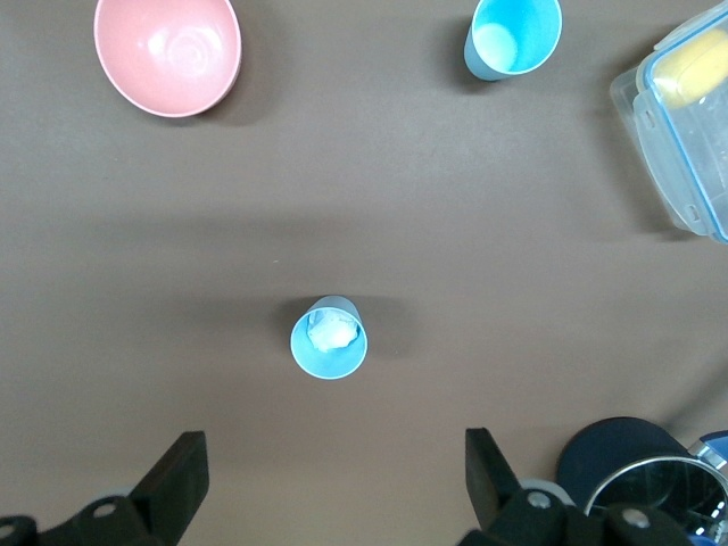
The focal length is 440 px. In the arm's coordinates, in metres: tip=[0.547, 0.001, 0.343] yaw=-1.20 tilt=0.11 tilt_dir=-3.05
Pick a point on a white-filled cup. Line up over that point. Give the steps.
White-filled cup: pixel (329, 336)
Where the gripper would land: (362, 260)
Error right in the picture ≈ -0.037 m
Error up in the picture ≈ -0.078 m
Picture right, in the arm's axes = (cos(yaw), sin(yaw)) = (cos(-1.20), sin(-1.20)) = (0.362, -0.932)
Picture up, in the arm's axes = (-sin(yaw), cos(yaw)) = (0.932, 0.362)
Move = error right × picture right + error up × picture up = -0.037 × (0.362, -0.932) + (-0.078) × (0.932, 0.362) = (-0.086, 0.006) m
New position = tip + move = (0.547, 0.001) + (-0.086, 0.006) = (0.461, 0.007) m
Length of the move = √((-0.086)² + 0.006²) = 0.086 m
Lined up before moving (within 0.02 m)? 0.086 ≥ 0.02, so no
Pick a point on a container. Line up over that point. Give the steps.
Container: pixel (684, 125)
Where the gripper would land: (362, 260)
Error right in the picture ≈ 0.301 m
Error up in the picture ≈ 0.136 m
Picture right, in the arm's axes = (cos(yaw), sin(yaw)) = (cos(-1.20), sin(-1.20)) = (0.362, -0.932)
Picture up, in the arm's axes = (-sin(yaw), cos(yaw)) = (0.932, 0.362)
Move = error right × picture right + error up × picture up = 0.301 × (0.362, -0.932) + 0.136 × (0.932, 0.362) = (0.236, -0.231) m
New position = tip + move = (0.547, 0.001) + (0.236, -0.231) = (0.783, -0.230) m
Length of the move = √(0.236² + (-0.231)²) = 0.330 m
Lined up before moving (within 0.02 m)? 0.330 ≥ 0.02, so no
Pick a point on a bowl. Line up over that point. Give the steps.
Bowl: pixel (168, 51)
Where the gripper would land: (362, 260)
Error right in the picture ≈ -0.193 m
Error up in the picture ≈ 0.222 m
Picture right, in the arm's axes = (cos(yaw), sin(yaw)) = (cos(-1.20), sin(-1.20)) = (0.362, -0.932)
Picture up, in the arm's axes = (-sin(yaw), cos(yaw)) = (0.932, 0.362)
Move = error right × picture right + error up × picture up = -0.193 × (0.362, -0.932) + 0.222 × (0.932, 0.362) = (0.137, 0.260) m
New position = tip + move = (0.547, 0.001) + (0.137, 0.260) = (0.684, 0.261) m
Length of the move = √(0.137² + 0.260²) = 0.294 m
Lined up before moving (within 0.02 m)? 0.294 ≥ 0.02, so no
